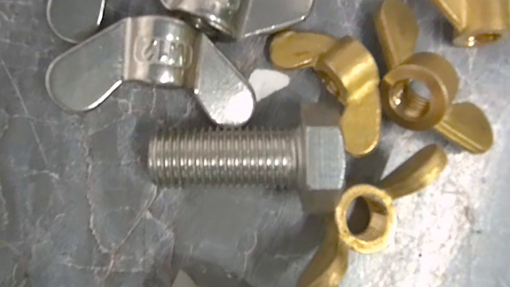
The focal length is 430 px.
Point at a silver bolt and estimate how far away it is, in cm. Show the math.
Pixel: (283, 159)
Opposite edges: (148, 157), (345, 157)
Apparent size = 345 - 148 = 197 px
Physical size ≈ 4.8 cm
Distance = focal length * physical size / apparent size = 430 * 4.8 / 197 = 10.5 cm
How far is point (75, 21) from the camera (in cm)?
11.6
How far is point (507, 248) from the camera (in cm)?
12.1
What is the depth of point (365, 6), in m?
0.125
